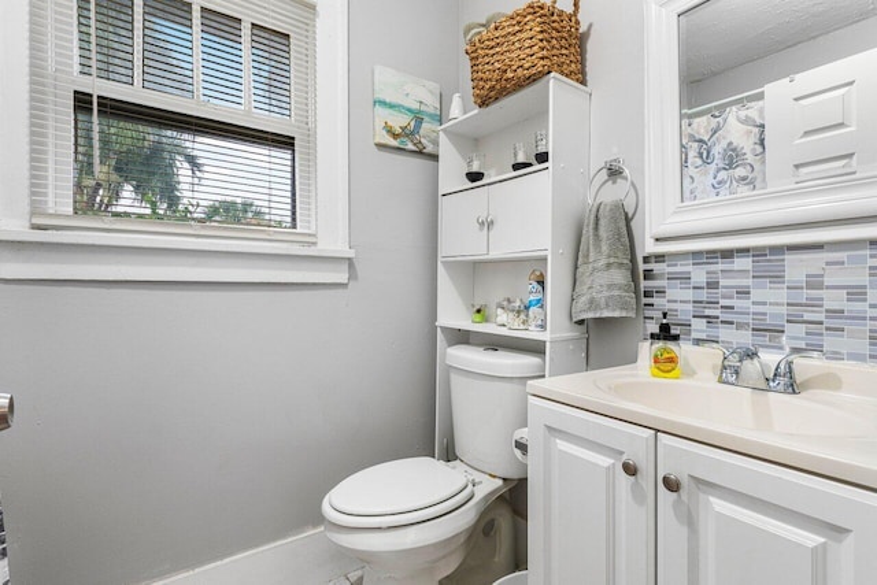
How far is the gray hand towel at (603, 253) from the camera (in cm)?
119.5
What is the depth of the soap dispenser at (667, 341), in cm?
106.5
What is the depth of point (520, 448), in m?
1.22
